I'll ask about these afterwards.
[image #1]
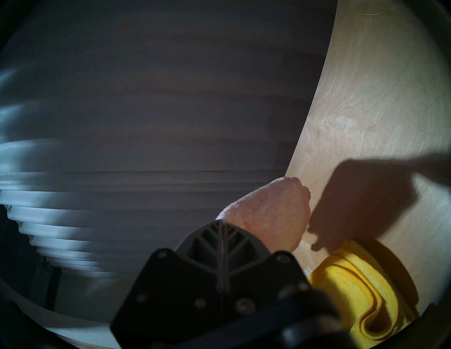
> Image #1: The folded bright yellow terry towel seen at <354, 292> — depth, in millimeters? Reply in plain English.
Around 171 mm.
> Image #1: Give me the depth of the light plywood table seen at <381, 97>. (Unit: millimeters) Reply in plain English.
That's 169 mm.
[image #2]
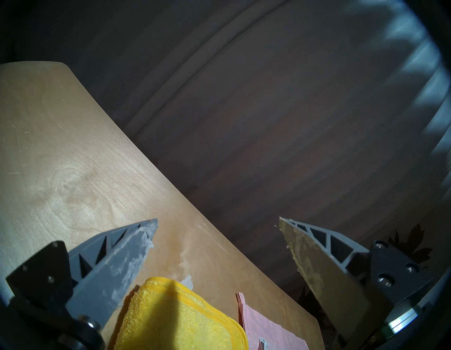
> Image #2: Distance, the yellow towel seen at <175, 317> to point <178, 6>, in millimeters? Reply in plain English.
~1070 mm
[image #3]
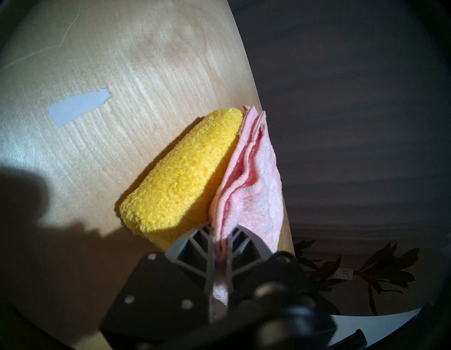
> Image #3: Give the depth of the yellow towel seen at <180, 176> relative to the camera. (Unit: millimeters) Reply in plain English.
Roughly 121 mm.
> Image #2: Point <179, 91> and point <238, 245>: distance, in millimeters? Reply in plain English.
That's roughly 973 mm.
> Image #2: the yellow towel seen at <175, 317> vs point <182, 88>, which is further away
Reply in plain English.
It's point <182, 88>.
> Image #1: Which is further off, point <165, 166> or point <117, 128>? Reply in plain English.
Looks like point <165, 166>.
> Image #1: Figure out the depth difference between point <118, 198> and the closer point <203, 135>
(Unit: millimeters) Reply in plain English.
Roughly 195 mm.
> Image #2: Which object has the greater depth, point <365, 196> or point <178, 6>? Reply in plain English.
Point <365, 196> sits farther back.
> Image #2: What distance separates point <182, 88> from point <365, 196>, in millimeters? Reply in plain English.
Just about 1194 mm.
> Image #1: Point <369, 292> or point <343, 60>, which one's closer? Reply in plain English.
The nearer one is point <369, 292>.
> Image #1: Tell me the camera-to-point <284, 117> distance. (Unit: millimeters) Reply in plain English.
The camera is 902 mm from point <284, 117>.
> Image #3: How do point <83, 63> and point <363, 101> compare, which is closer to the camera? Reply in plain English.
That would be point <83, 63>.
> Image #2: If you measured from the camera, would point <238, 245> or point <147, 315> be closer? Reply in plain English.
Point <147, 315>, I think.
